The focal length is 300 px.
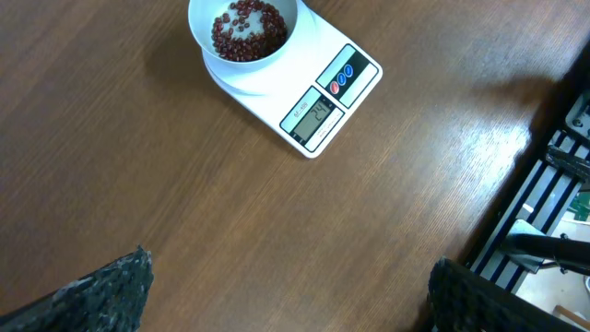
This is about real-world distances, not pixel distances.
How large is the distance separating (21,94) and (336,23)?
1.439 ft

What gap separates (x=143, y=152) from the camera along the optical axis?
391mm

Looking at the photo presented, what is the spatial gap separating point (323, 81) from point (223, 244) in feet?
0.792

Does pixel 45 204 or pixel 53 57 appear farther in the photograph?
pixel 53 57

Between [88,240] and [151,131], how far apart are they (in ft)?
0.521

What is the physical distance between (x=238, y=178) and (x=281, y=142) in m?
0.073

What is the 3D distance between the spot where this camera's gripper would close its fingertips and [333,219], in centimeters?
29.1

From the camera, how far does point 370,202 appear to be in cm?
38.3

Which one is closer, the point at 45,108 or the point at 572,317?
the point at 572,317

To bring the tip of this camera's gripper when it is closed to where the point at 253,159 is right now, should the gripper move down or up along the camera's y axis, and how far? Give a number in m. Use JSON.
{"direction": "up", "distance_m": 0.043}

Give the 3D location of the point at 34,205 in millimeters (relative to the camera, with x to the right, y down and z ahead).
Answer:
(-337, 50, 383)

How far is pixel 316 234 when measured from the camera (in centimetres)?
37.8

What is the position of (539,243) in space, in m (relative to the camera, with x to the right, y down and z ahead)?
(0.267, 0.085, 0.323)

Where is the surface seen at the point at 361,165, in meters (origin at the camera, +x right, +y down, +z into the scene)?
(0.086, -0.001, 0.388)

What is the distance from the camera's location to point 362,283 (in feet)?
1.216

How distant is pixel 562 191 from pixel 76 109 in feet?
2.088

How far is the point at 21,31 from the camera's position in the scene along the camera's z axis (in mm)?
413

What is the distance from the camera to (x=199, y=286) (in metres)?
0.370

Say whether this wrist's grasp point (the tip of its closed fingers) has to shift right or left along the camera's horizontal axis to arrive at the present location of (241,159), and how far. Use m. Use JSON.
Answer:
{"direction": "left", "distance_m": 0.070}

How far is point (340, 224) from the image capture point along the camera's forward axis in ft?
1.244

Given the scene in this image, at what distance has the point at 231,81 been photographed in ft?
1.186

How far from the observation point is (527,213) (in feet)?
1.192

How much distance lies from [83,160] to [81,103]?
79 mm

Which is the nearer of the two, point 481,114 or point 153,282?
point 153,282

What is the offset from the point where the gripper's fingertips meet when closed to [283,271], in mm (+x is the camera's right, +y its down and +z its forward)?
(-14, 97, 277)
